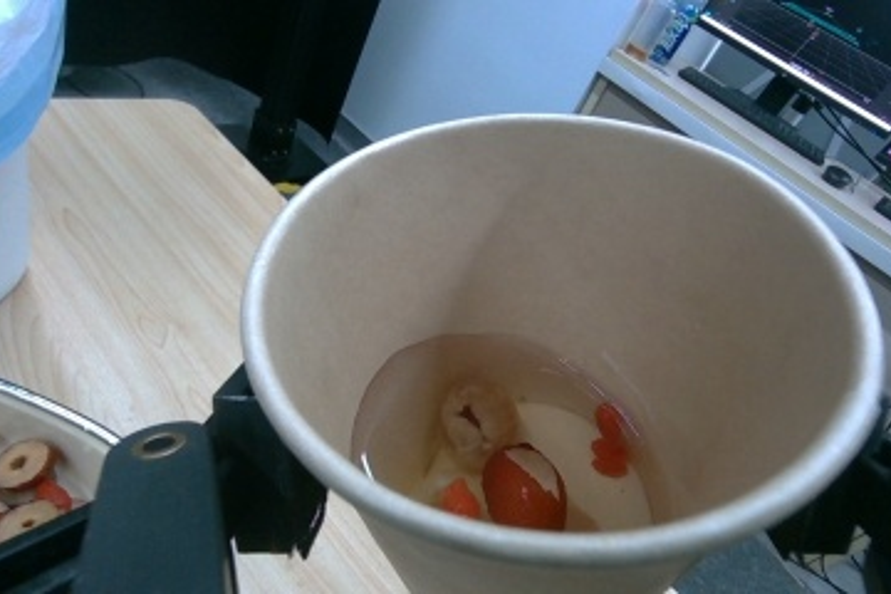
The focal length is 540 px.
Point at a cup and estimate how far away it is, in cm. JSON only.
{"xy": [644, 248], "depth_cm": 11.2}
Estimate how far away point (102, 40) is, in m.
1.412
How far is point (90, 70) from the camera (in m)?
1.478
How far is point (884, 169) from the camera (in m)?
1.425
